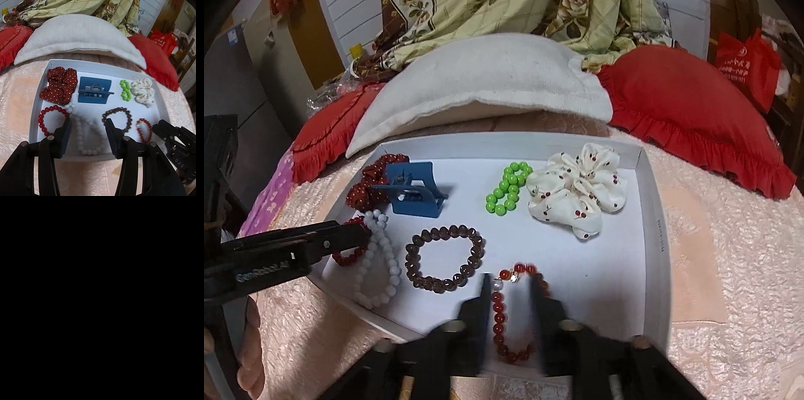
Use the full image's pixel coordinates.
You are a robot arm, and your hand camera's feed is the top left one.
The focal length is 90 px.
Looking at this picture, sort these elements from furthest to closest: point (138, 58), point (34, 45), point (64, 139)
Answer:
point (138, 58) > point (34, 45) > point (64, 139)

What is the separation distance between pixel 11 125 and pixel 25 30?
0.330 m

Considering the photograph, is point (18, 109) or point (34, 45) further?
point (34, 45)

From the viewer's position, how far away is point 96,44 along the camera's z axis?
8.52 inches

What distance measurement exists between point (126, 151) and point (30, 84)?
0.742ft

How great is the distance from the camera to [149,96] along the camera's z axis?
0.746 ft

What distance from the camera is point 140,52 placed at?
0.360 m

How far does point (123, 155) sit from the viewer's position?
0.206 feet

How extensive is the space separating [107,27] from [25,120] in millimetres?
335

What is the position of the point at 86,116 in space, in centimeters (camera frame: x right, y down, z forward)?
(-2.1, 3.7, 18.2)

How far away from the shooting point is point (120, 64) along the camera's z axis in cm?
31.4

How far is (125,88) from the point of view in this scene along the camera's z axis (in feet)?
0.789

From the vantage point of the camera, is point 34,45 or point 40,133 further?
point 34,45

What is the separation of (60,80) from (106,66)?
127 millimetres

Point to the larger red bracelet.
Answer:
(50, 119)

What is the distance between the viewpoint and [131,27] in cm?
66.3

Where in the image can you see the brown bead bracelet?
(119,119)

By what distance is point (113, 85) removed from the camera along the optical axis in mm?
246

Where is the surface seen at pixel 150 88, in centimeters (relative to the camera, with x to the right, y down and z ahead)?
(16.2, -3.0, 25.1)

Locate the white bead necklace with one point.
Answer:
[89,135]
